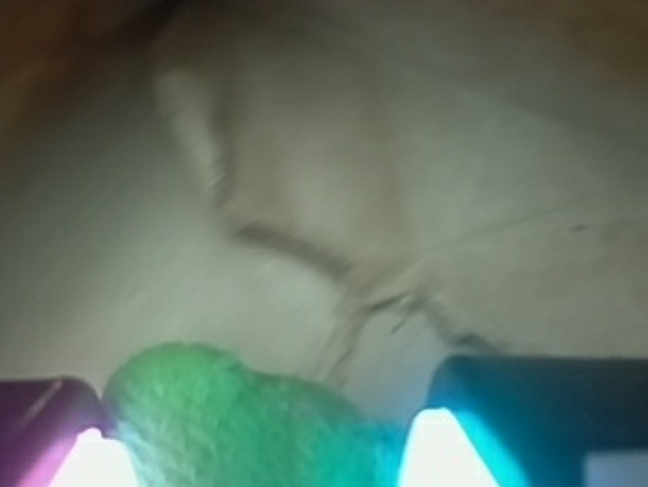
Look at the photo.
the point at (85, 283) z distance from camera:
14cm.
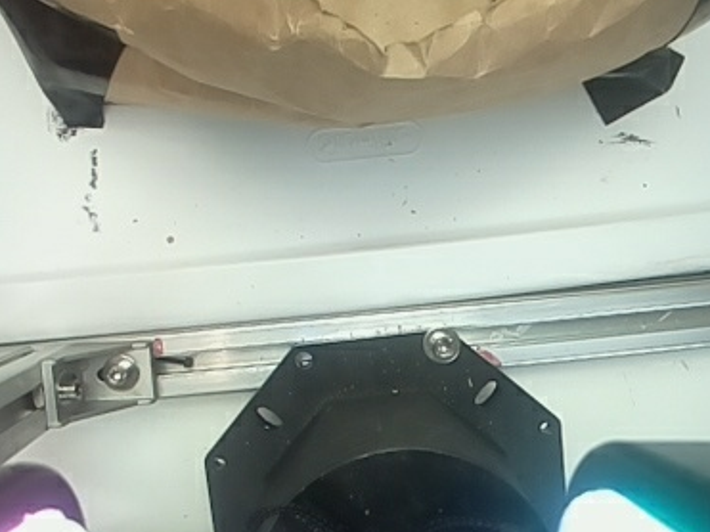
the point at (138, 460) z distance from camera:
26cm.
